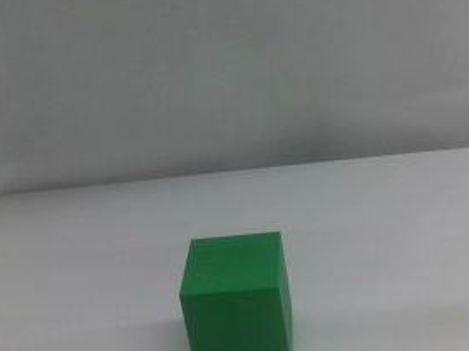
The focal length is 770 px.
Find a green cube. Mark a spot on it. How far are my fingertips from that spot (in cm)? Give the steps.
Where the fingertips would meet: pixel (247, 303), depth ~ 11.9 cm
Green cube: pixel (237, 300), depth ~ 37.3 cm
Forward = object depth - fingertip depth = 37.3 - 11.9 = 25.4 cm
Right of the fingertips ~ 1.1 cm
Down from the fingertips ~ 6.7 cm
Distance = sqrt(forward**2 + right**2 + down**2) = sqrt(25.4**2 + 1.1**2 + 6.7**2) = 26.3 cm
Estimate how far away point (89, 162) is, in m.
0.624
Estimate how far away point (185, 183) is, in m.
0.603
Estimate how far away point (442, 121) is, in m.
0.608
